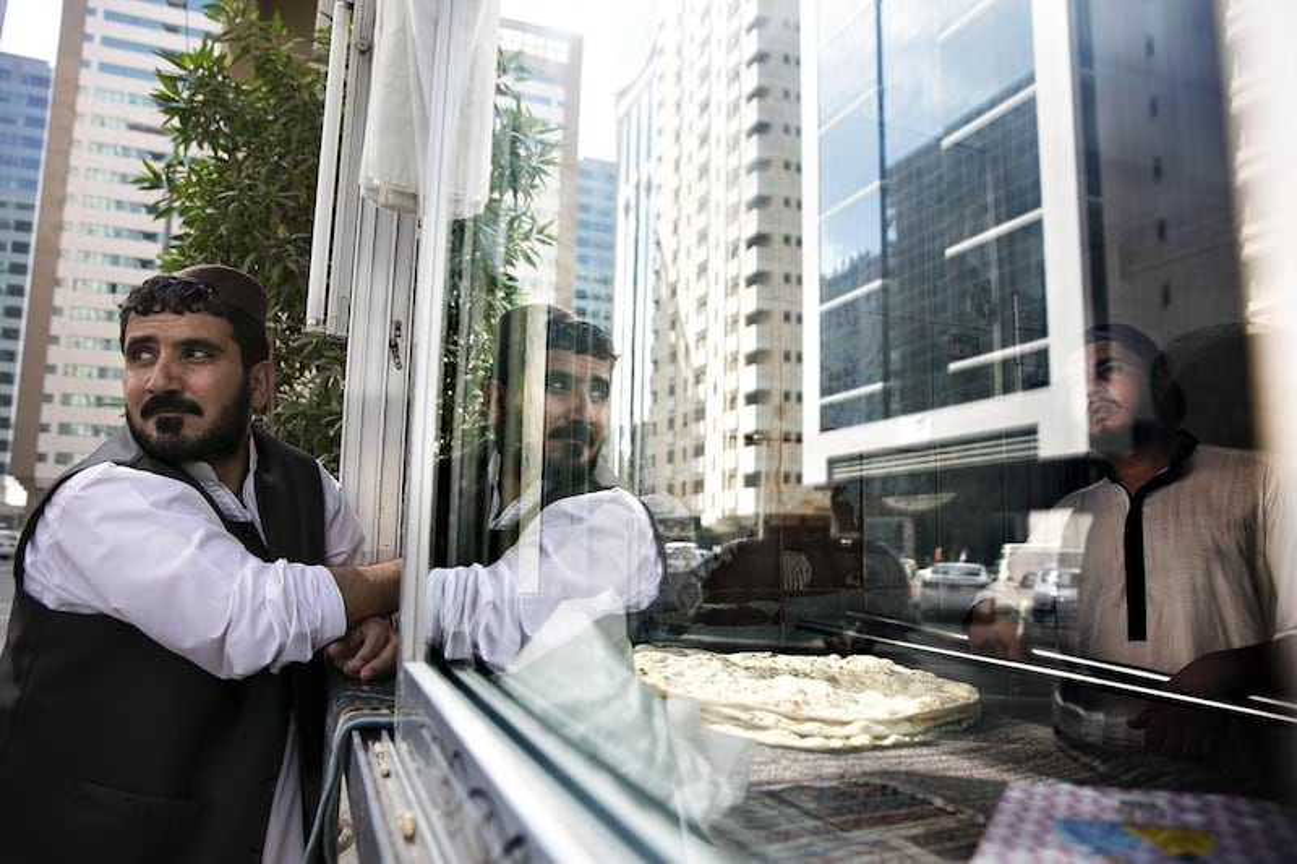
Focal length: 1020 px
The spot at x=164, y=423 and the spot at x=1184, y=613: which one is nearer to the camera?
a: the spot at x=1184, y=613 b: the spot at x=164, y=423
b
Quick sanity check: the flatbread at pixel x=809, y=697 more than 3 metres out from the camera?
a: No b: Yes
a
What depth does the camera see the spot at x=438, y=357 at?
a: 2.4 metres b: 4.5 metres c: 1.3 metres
c
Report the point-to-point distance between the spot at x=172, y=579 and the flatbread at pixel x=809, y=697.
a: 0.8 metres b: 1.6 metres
a
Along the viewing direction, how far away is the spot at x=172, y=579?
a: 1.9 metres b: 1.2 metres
b
